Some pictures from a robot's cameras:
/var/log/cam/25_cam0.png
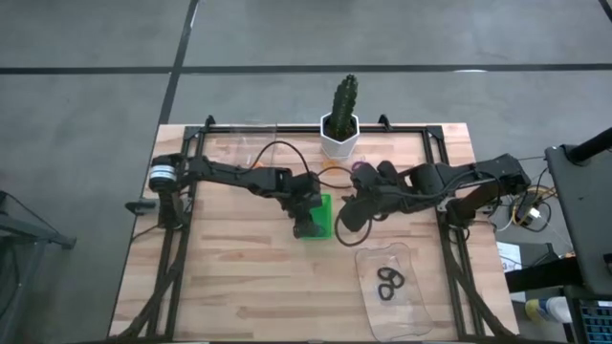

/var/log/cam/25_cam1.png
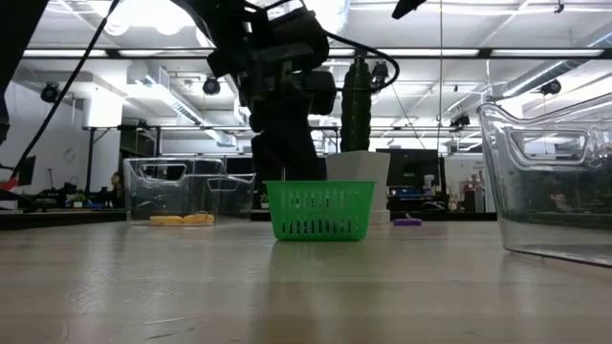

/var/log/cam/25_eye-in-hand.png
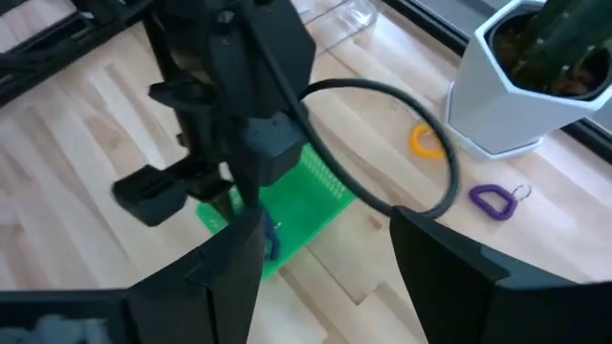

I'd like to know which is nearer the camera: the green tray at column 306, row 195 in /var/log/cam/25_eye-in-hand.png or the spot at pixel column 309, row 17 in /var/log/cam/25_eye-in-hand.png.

the green tray at column 306, row 195 in /var/log/cam/25_eye-in-hand.png

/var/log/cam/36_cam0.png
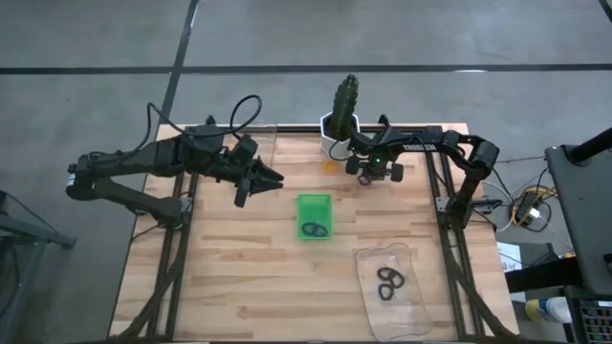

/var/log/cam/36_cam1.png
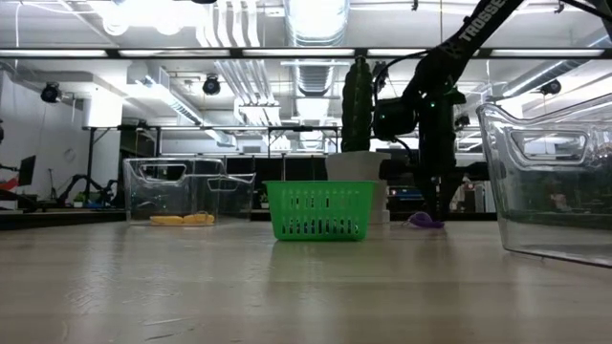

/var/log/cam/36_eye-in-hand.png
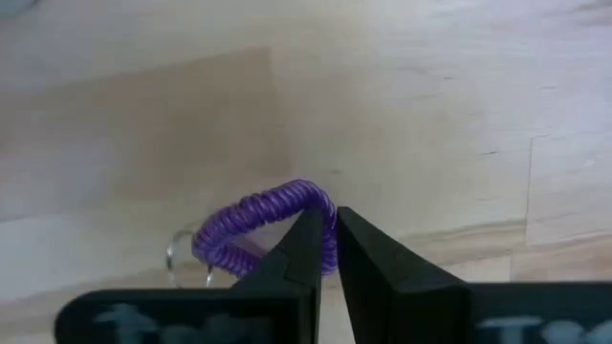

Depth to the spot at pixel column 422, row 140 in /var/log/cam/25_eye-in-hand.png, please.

421 mm

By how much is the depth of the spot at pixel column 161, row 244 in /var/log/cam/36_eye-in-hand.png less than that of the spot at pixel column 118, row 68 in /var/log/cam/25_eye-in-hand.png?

380 mm

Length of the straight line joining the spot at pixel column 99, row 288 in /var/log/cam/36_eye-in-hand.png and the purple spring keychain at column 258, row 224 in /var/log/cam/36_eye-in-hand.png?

76 mm

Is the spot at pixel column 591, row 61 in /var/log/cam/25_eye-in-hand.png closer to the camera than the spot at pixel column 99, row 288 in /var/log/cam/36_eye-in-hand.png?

no

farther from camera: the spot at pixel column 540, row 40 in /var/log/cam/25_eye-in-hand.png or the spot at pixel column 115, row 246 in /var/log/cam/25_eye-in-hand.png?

the spot at pixel column 115, row 246 in /var/log/cam/25_eye-in-hand.png

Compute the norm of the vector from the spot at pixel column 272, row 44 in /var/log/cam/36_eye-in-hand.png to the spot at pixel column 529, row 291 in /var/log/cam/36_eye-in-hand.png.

84 mm

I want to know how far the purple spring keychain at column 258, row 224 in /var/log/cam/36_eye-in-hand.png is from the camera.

105 mm

